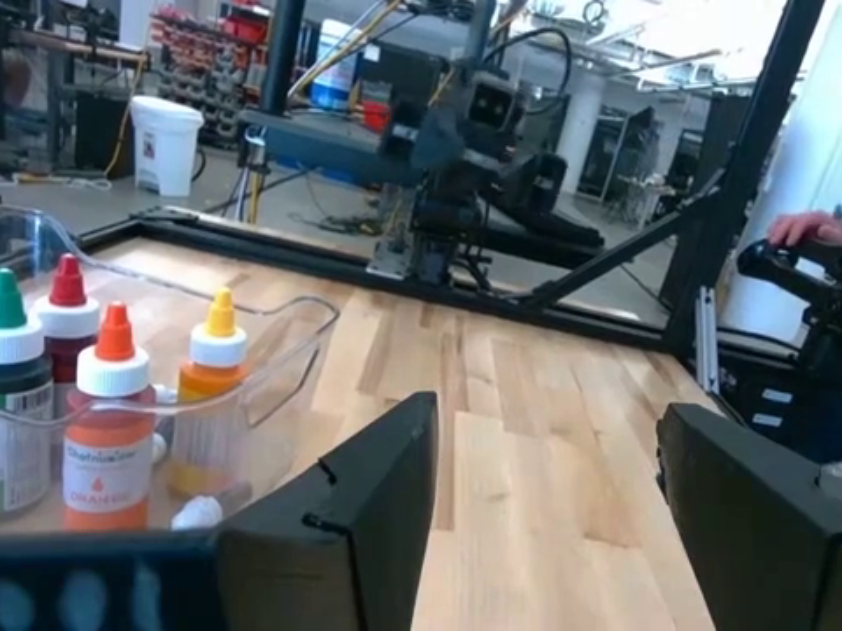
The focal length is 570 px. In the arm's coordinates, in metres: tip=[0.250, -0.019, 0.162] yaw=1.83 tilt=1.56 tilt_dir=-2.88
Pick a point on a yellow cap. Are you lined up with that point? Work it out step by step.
Yellow cap: pixel (220, 321)
Spot straight below the gripper: below the picture
Gap right in the picture ≈ -0.138 m
Gap up in the picture ≈ 0.171 m
Picture right, in the arm's axes = (cos(yaw), sin(yaw)) = (cos(1.83), sin(1.83)) = (-0.256, 0.967)
Picture up, in the arm's axes = (-sin(yaw), cos(yaw)) = (-0.967, -0.256)
Move = gap right * picture right + gap up * picture up = -0.138 * (-0.256, 0.967) + 0.171 * (-0.967, -0.256) = (-0.130, -0.177) m
Target = tip + move = (0.250, -0.019) + (-0.130, -0.177) = (0.120, -0.196) m
Distance to move = sqrt((-0.130)^2 + (-0.177)^2) = 0.220 m
Lined up (within 0.02 m)? 0.220 >= 0.02, so no
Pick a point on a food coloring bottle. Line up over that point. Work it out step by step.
Food coloring bottle: pixel (106, 458)
Spot straight below the gripper: below the picture
Gap right in the picture ≈ -0.164 m
Gap up in the picture ≈ 0.123 m
Picture right, in the arm's axes = (cos(yaw), sin(yaw)) = (cos(1.83), sin(1.83)) = (-0.256, 0.967)
Picture up, in the arm's axes = (-sin(yaw), cos(yaw)) = (-0.967, -0.256)
Move = gap right * picture right + gap up * picture up = -0.164 * (-0.256, 0.967) + 0.123 * (-0.967, -0.256) = (-0.077, -0.190) m
Target = tip + move = (0.250, -0.019) + (-0.077, -0.190) = (0.173, -0.209) m
Distance to move = sqrt((-0.077)^2 + (-0.190)^2) = 0.205 m
Lined up already (within 0.02 m)? 0.205 >= 0.02, so no
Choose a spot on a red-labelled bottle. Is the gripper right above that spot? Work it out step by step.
Red-labelled bottle: pixel (67, 312)
Spot straight below the gripper: below the picture
Gap right in the picture ≈ -0.204 m
Gap up in the picture ≈ 0.158 m
Picture right, in the arm's axes = (cos(yaw), sin(yaw)) = (cos(1.83), sin(1.83)) = (-0.256, 0.967)
Picture up, in the arm's axes = (-sin(yaw), cos(yaw)) = (-0.967, -0.256)
Move = gap right * picture right + gap up * picture up = -0.204 * (-0.256, 0.967) + 0.158 * (-0.967, -0.256) = (-0.101, -0.238) m
Target = tip + move = (0.250, -0.019) + (-0.101, -0.238) = (0.149, -0.257) m
Distance to move = sqrt((-0.101)^2 + (-0.238)^2) = 0.259 m
Lined up (within 0.02 m)? 0.259 >= 0.02, so no
